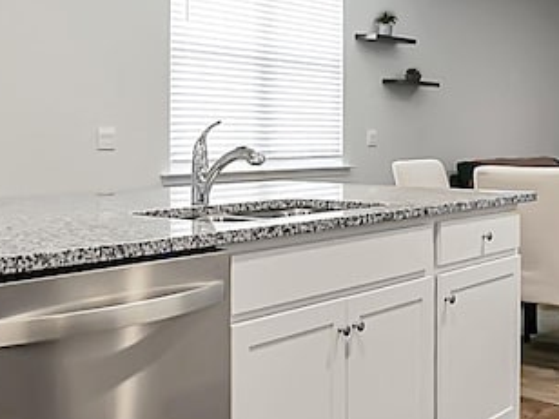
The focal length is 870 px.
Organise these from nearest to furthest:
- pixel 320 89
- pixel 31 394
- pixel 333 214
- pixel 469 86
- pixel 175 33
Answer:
pixel 31 394 → pixel 333 214 → pixel 175 33 → pixel 320 89 → pixel 469 86

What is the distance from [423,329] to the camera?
2.49 meters

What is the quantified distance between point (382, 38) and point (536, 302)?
9.04 feet

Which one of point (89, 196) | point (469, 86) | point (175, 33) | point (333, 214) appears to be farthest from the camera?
point (469, 86)

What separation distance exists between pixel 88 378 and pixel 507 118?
7090mm

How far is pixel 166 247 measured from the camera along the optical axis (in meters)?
1.64

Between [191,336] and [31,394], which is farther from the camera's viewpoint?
[191,336]

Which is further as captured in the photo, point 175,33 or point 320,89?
point 320,89

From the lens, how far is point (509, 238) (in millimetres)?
2927

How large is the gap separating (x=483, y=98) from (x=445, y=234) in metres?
5.35

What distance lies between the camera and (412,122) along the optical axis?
671cm

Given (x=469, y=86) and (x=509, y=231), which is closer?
(x=509, y=231)

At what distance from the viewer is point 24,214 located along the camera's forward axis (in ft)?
6.64

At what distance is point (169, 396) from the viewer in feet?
5.52

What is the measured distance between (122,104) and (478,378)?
242 centimetres

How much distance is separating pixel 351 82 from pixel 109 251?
15.4 feet

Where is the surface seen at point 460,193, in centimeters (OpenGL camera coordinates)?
(60, 5, -292)

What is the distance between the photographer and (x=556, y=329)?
4962mm

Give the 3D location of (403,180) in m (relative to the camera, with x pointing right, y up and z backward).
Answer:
(0.62, 0.15, -4.37)

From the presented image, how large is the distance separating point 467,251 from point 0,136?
2.24 m

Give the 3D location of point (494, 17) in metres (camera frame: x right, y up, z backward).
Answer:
(1.90, 1.70, -7.78)

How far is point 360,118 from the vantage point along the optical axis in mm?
6174

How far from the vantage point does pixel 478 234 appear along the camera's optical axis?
2.74 m
